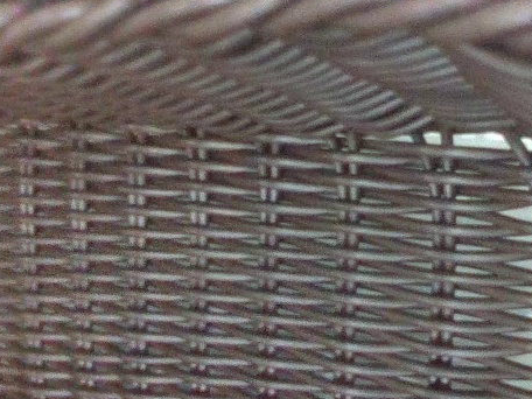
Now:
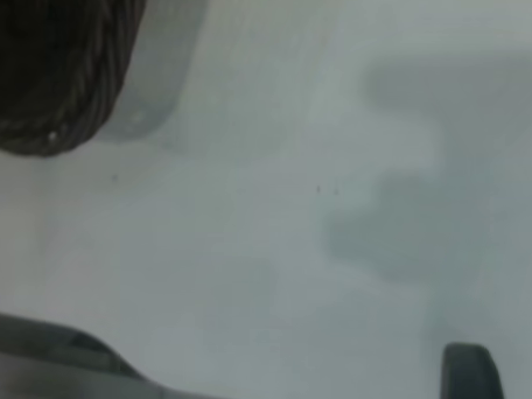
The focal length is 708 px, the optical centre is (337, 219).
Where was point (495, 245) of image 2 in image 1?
out of view
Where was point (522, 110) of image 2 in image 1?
out of view
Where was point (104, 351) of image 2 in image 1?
out of view
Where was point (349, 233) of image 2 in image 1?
out of view
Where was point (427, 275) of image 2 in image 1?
out of view
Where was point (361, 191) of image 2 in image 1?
out of view
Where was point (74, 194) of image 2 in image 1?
out of view
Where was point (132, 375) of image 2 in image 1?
out of view
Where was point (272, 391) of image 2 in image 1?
out of view
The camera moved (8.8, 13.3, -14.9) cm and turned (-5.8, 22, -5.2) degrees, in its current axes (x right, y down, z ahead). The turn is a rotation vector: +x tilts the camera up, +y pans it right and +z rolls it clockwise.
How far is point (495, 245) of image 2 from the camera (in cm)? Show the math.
Match in image 1: out of view, so can't triangulate
Estimated depth ~ 37.8 cm
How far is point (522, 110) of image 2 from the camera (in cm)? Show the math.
Match in image 1: out of view, so can't triangulate
Estimated depth ~ 36.4 cm
